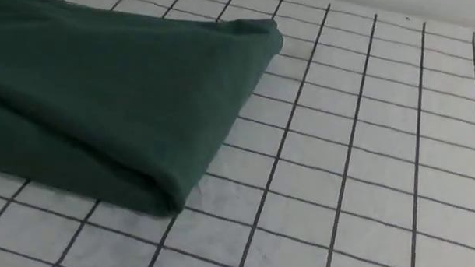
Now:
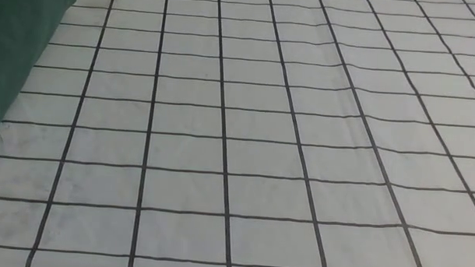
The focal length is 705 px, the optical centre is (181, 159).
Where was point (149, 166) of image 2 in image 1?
[336, 249]
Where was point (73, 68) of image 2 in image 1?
[270, 124]
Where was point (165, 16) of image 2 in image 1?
[364, 78]
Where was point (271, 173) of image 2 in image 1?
out of view
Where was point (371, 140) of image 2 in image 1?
out of view
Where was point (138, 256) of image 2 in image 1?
out of view
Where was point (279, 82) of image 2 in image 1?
out of view
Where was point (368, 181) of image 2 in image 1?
out of view
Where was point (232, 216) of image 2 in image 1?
out of view
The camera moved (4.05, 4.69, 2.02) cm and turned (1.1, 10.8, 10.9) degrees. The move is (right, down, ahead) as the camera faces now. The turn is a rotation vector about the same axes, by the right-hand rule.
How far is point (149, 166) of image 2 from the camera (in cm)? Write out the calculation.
Match in image 1: (336, 249)
Lens distortion: small
With the camera's turn undone = (336, 249) rotated by (-1.1, -10.8, -10.9) degrees = (217, 242)
Parallax in y = 242 - 166 = 76 px
Pixels from centre = 242 - 159 = 83 px
Depth = (focal length * move down - pixels from centre * move ahead) / parallax = (705 * 4.69 - 83 * 2.02) / 76 = (3306.45 - 167.66) / 76 = 3138.79 / 76 = 41.3 cm
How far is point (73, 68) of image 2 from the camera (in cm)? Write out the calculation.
Match in image 1: (270, 124)
Lens distortion: small
With the camera's turn undone = (270, 124) rotated by (-1.1, -10.8, -10.9) degrees = (130, 134)
Parallax in y = 134 - 68 = 66 px
Pixels from centre = 134 - 159 = -25 px
Depth = (focal length * move down - pixels from centre * move ahead) / parallax = (705 * 4.69 - (-25) * 2.02) / 66 = (3306.45 - (-50.5)) / 66 = 3356.95 / 66 = 50.9 cm
